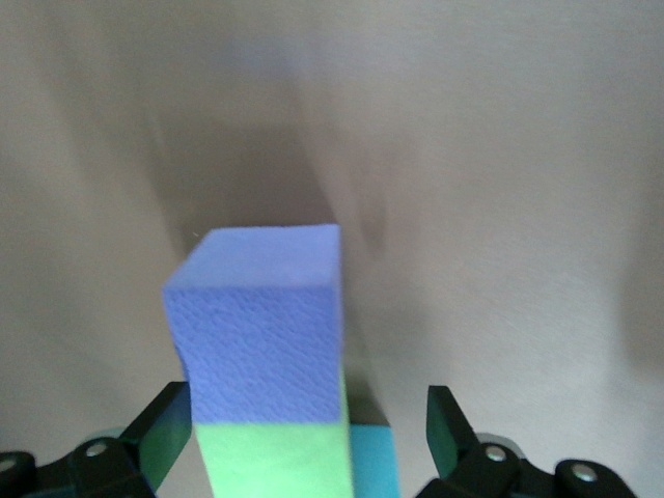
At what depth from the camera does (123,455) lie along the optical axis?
0.334 feet

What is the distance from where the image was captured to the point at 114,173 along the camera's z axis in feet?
0.631

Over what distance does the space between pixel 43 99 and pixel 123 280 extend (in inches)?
3.71

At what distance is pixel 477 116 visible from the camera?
0.159 metres

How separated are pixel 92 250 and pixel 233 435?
0.415ft

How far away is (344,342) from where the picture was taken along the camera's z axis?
0.698ft

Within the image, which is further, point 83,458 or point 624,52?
point 624,52

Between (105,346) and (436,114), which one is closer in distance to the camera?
(436,114)

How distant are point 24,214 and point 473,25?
0.761 feet

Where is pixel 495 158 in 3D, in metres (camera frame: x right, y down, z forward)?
(0.066, -0.039, 0.164)

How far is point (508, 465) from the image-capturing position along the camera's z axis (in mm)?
100

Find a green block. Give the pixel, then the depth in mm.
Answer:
(275,457), 163 mm

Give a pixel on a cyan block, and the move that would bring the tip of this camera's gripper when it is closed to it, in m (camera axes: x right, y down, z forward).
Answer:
(377, 466), offset (0.034, 0.061, 0.066)

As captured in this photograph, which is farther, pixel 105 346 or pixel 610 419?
pixel 105 346

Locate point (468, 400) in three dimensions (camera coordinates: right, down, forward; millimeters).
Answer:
(72, 80, 217)

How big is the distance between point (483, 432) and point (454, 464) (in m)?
0.128

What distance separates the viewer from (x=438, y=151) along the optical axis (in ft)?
0.548

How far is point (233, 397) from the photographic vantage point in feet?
0.499

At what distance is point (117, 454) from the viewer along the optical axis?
0.335ft

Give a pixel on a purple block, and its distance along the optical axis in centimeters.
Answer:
(259,312), 13.6 centimeters
